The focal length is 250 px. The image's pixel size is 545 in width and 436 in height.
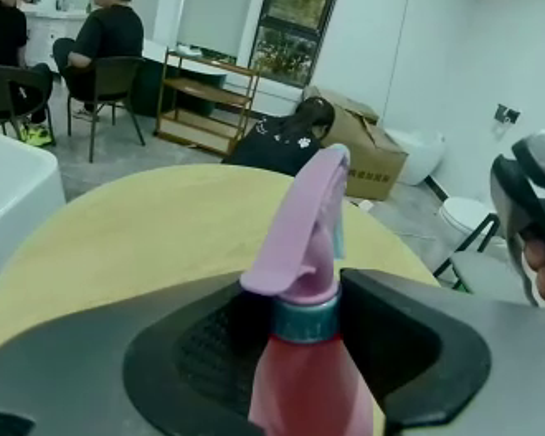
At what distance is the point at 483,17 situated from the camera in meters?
1.397

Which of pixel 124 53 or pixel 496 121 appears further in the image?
pixel 496 121

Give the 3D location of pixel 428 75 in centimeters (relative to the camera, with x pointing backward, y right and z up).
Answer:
(-203.4, 166.3, 144.7)

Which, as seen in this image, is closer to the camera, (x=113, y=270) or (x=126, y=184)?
(x=113, y=270)

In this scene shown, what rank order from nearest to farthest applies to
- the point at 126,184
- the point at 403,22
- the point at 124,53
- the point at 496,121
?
the point at 126,184, the point at 124,53, the point at 496,121, the point at 403,22

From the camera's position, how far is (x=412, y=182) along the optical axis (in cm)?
217.8

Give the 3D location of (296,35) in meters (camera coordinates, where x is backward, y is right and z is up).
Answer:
(-2.136, 0.224, 1.892)

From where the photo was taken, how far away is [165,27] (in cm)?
197.9

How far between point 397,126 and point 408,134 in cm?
48.4

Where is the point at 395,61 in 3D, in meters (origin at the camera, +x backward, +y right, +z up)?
(-2.028, 1.270, 1.562)

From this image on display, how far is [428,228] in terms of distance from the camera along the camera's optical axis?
1719 millimetres

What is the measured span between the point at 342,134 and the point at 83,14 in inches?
113.78

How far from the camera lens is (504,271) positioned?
85.4 cm

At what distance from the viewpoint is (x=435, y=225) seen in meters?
1.773

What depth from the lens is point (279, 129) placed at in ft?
3.112

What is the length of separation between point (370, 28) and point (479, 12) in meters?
1.203

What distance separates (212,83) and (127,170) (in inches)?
40.03

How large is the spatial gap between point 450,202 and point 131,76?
200.2 cm

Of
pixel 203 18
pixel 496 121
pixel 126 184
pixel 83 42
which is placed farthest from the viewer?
pixel 203 18

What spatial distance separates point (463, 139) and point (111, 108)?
3.220 m

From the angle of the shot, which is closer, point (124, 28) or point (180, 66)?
point (124, 28)

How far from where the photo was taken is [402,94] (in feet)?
7.315

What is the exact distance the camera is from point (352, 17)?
1.838 metres
